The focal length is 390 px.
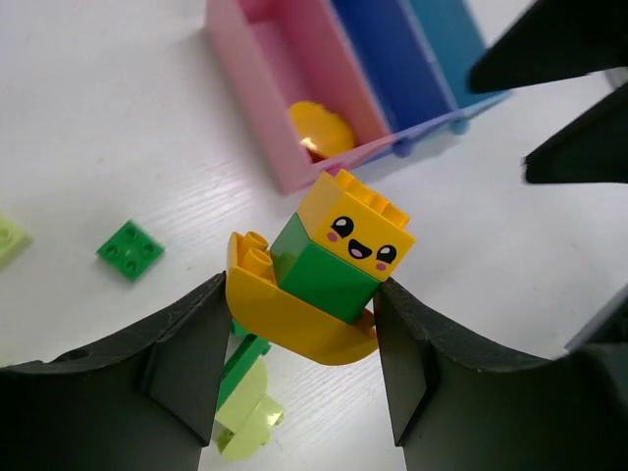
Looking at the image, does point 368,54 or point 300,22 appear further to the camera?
point 368,54

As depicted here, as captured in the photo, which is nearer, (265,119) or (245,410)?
(245,410)

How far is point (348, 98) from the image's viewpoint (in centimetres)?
31.3

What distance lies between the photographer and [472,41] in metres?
0.361

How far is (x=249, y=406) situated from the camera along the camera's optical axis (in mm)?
262

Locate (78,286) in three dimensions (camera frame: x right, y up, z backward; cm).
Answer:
(-16.4, -3.1, -26.3)

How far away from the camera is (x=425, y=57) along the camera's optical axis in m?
0.325

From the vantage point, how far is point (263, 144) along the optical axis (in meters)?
0.323

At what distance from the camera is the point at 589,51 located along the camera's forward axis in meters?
0.188

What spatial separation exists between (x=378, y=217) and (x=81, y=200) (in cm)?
24.0

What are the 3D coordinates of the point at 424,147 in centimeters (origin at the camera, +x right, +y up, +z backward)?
(11.2, 9.7, -39.7)

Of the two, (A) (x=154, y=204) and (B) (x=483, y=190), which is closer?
(A) (x=154, y=204)

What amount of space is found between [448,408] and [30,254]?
0.946ft

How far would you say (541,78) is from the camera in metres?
0.196

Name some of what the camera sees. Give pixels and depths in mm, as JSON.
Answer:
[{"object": "orange lego", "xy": [319, 130], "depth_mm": 313}, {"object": "stacked lego", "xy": [329, 259], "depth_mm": 126}, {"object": "pink bin", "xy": [256, 88], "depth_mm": 287}]

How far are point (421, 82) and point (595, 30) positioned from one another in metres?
0.166

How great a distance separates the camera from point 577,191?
0.477 metres

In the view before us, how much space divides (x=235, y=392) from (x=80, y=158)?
201 mm
